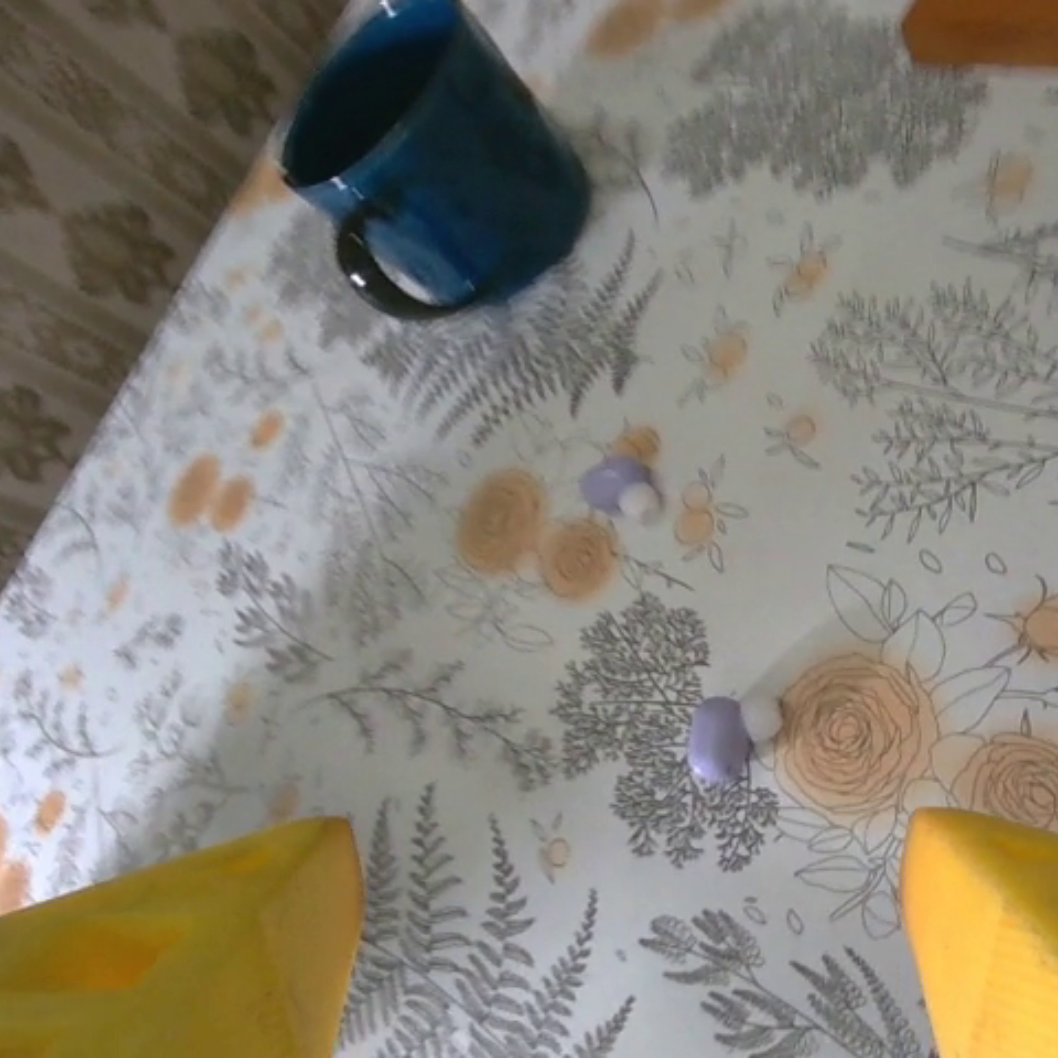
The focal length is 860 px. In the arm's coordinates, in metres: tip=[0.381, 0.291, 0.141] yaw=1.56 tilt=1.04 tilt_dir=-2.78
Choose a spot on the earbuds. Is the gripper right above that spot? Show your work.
Earbuds: pixel (719, 735)
Going straight down, the gripper lands at: (935, 917)
Error right in the picture ≈ -0.042 m
Error up in the picture ≈ 0.044 m
Picture right, in the arm's axes = (cos(yaw), sin(yaw)) = (cos(1.56), sin(1.56)) = (0.011, 1.000)
Picture up, in the arm's axes = (-sin(yaw), cos(yaw)) = (-1.000, 0.011)
Move = error right × picture right + error up × picture up = -0.042 × (0.011, 1.000) + 0.044 × (-1.000, 0.011) = (-0.044, -0.042) m
Goal = tip + move = (0.381, 0.291) + (-0.044, -0.042) = (0.337, 0.249) m
Distance to move = √((-0.044)² + (-0.042)²) = 0.061 m
Lined up (within 0.02 m)? 0.061 ≥ 0.02, so no
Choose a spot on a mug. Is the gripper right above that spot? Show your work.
Mug: pixel (430, 155)
Going straight down, the gripper lands at: (935, 917)
Error right in the picture ≈ -0.100 m
Error up in the picture ≈ 0.230 m
Picture right, in the arm's axes = (cos(yaw), sin(yaw)) = (cos(1.56), sin(1.56)) = (0.011, 1.000)
Picture up, in the arm's axes = (-sin(yaw), cos(yaw)) = (-1.000, 0.011)
Move = error right × picture right + error up × picture up = -0.100 × (0.011, 1.000) + 0.230 × (-1.000, 0.011) = (-0.231, -0.097) m
Goal = tip + move = (0.381, 0.291) + (-0.231, -0.097) = (0.150, 0.194) m
Distance to move = √((-0.231)² + (-0.097)²) = 0.251 m
Lined up (within 0.02 m)? 0.251 ≥ 0.02, so no
